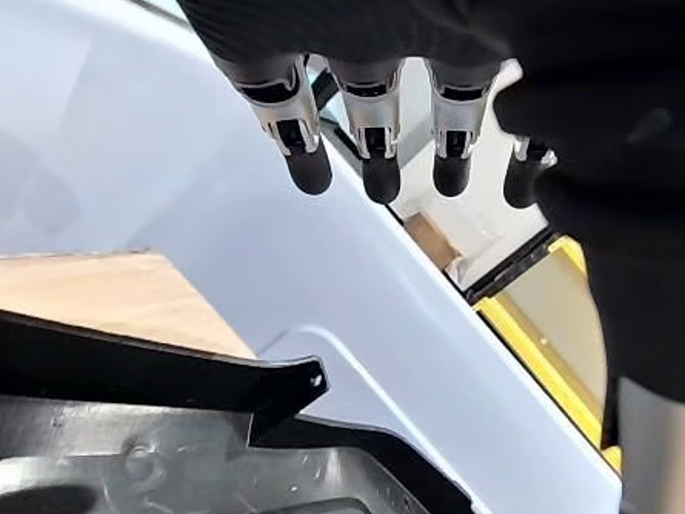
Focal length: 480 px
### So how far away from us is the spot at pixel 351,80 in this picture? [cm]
13.2 cm.

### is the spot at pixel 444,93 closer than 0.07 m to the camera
No.

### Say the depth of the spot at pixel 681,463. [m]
0.057 m.

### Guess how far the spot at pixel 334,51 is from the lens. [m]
0.092 m.

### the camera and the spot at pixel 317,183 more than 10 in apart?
No.

